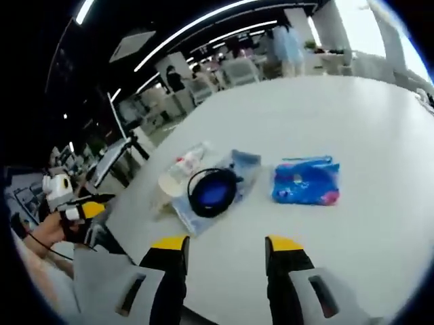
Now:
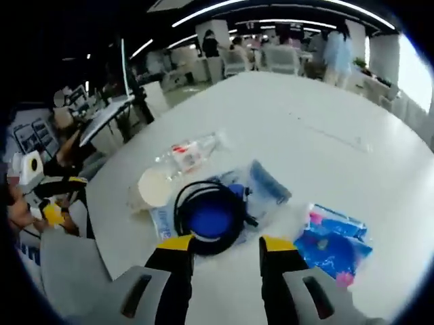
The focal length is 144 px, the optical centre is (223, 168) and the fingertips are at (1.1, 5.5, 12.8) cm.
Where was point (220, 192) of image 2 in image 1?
[215, 174]
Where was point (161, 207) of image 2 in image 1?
[179, 197]
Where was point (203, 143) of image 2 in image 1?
[195, 152]
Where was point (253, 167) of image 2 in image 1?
[233, 154]
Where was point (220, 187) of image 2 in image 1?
[214, 170]
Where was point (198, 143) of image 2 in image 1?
[192, 152]
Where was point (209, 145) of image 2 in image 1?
[199, 152]
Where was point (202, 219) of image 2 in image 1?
[208, 194]
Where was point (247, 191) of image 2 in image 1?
[231, 165]
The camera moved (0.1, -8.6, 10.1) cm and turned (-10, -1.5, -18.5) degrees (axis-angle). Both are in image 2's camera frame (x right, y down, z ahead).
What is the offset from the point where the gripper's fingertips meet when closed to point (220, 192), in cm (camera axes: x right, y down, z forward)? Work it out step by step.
Same point in image 1: (215, 174)
Lens distortion: small
Corrected for the turn = (215, 174) rotated by (10, 1.5, 18.5) degrees = (221, 147)
Parallax in y = 147 - 192 = -45 px
Pixels from centre = 147 - 168 = -21 px
Depth = (focal length * move down - pixels from centre * move ahead) / parallax = (144 * (-8.6) - (-21) * 10.1) / (-45) = (-1238.4 - (-212.1)) / (-45) = -1026.3 / (-45) = 22.8 cm
Right of the camera = (x - centre x) * depth / focal length = (220 - 223) * 22.8 / 144 = -0.5 cm
Down from the camera = (y - centre y) * depth / focal length = (192 - 168) * 22.8 / 144 = 3.8 cm
From the fingertips = (right, down, depth) - fingertips = (-0.5, 3.8, 22.8) - (1.1, 5.5, 12.8) = (-1.6, -1.7, 10.0) cm
Would closing now pinch that exact spot? no
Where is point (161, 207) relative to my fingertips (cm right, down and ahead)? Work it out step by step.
Same point in image 1: (179, 197)
Lens distortion: small
Corrected for the turn = (179, 197) rotated by (10, 1.5, 18.5) degrees = (181, 157)
Parallax in y = 157 - 207 = -50 px
Pixels from centre = 157 - 168 = -11 px
Depth = (focal length * move down - pixels from centre * move ahead) / parallax = (144 * (-8.6) - (-11) * 10.1) / (-50) = (-1238.4 - (-111.1)) / (-50) = -1127.3 / (-50) = 22.5 cm
Right of the camera ~ -10.8 cm
Down from the camera ~ 6.7 cm
From the fingertips = (right, down, depth) - fingertips = (-10.8, 6.7, 22.5) - (1.1, 5.5, 12.8) = (-11.9, 1.2, 9.7) cm
Would closing now pinch that exact spot? no
